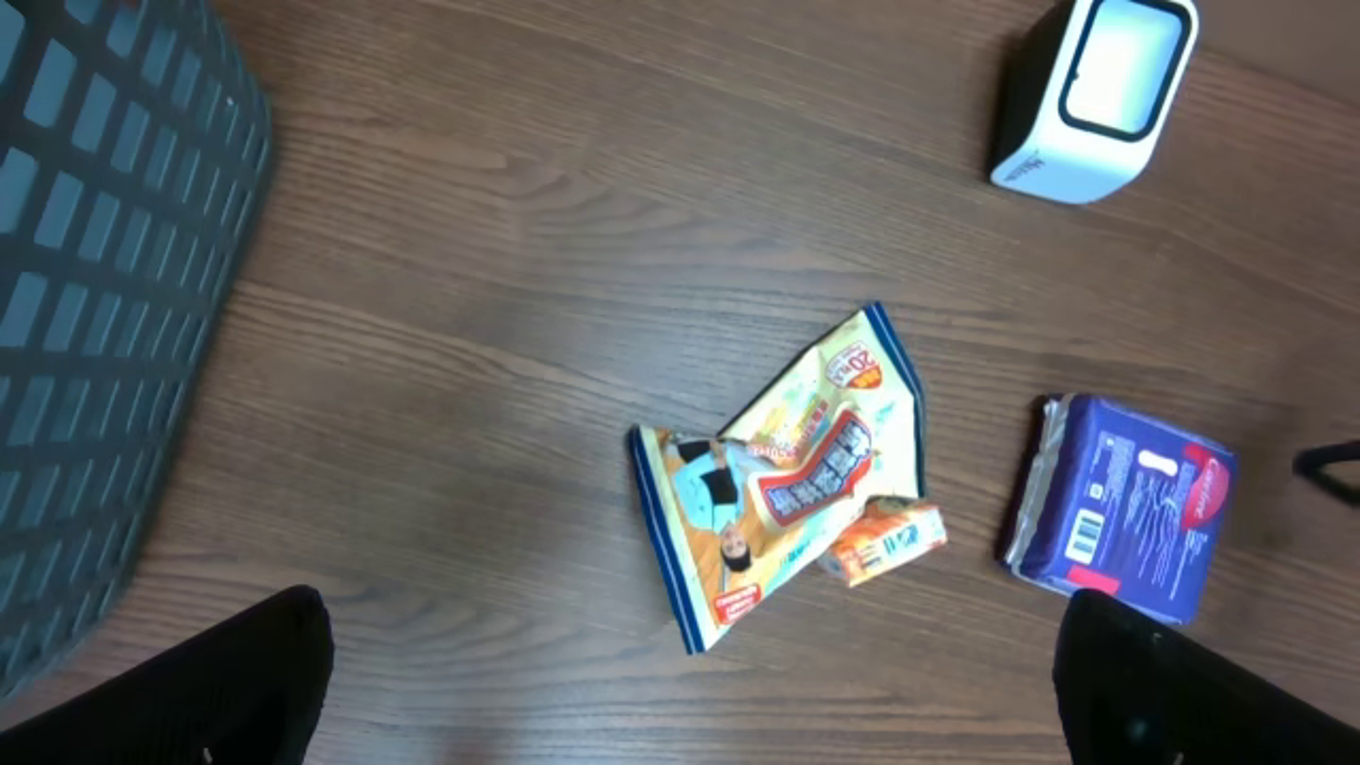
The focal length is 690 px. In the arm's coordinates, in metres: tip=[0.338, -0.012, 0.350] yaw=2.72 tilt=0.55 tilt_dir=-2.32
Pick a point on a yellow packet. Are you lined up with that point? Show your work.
Yellow packet: pixel (753, 491)
Going straight down, the gripper lands at: (572, 466)
Gap right in the image ~ 0.107 m
Gap up in the image ~ -0.012 m
Image right, in the arm's axes = (cos(yaw), sin(yaw)) = (cos(2.72), sin(2.72)) = (-0.912, 0.409)
Image up, in the arm's axes = (-sin(yaw), cos(yaw)) = (-0.409, -0.912)
Move = gap right * image right + gap up * image up = 0.107 * (-0.912, 0.409) + (-0.012) * (-0.409, -0.912) = (-0.093, 0.055) m
Target = tip + move = (0.338, -0.012) + (-0.093, 0.055) = (0.245, 0.043) m
Distance to move = sqrt((-0.093)**2 + 0.055**2) = 0.108 m
Lined up (within 0.02 m)? 0.108 >= 0.02, so no
